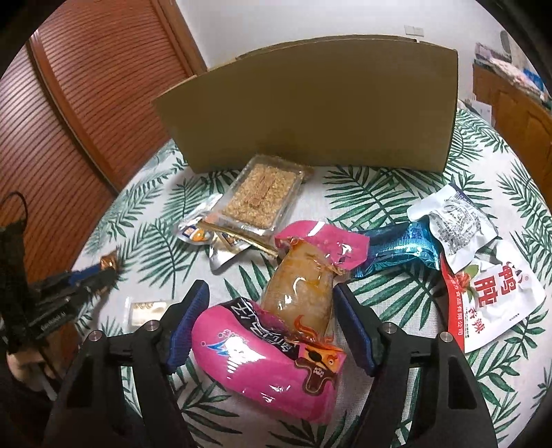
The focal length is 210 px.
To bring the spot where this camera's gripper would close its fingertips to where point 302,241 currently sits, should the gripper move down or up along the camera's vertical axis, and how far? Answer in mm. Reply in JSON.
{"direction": "up", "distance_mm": 29}

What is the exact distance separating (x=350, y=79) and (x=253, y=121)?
0.10m

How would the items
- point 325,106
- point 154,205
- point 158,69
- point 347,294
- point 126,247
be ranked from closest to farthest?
1. point 347,294
2. point 325,106
3. point 126,247
4. point 154,205
5. point 158,69

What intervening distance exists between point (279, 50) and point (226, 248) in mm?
160

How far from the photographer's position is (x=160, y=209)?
252 millimetres

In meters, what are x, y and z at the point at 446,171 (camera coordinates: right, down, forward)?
(0.179, -0.058, 0.153)

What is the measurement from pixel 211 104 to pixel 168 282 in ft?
0.57

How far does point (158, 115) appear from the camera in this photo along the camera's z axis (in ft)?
0.66

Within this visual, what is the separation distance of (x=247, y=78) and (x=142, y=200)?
0.25 m

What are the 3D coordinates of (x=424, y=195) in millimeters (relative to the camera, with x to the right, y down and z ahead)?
(131, -28, 144)

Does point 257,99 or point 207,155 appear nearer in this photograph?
point 257,99

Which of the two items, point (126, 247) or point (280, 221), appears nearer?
point (280, 221)

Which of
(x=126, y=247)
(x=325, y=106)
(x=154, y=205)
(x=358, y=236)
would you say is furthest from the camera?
(x=154, y=205)

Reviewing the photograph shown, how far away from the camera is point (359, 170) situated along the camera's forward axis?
0.19 metres

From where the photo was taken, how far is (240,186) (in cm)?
17.2

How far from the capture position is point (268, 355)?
0.07m

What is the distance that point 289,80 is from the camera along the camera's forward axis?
138 mm

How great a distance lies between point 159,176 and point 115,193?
53.8 centimetres

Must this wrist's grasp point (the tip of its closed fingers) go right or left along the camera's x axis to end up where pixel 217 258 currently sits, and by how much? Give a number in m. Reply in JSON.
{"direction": "left", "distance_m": 0.042}

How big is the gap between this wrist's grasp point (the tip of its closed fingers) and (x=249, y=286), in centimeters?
2.3

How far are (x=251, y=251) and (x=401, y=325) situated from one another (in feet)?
0.39

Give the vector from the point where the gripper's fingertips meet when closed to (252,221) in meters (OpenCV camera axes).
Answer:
(-0.014, -0.042, 0.026)

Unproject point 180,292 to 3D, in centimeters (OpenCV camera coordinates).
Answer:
(-7.4, 5.3, 16.0)

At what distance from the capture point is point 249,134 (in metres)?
0.20

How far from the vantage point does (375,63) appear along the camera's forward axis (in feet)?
0.34

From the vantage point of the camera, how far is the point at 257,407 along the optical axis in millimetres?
91
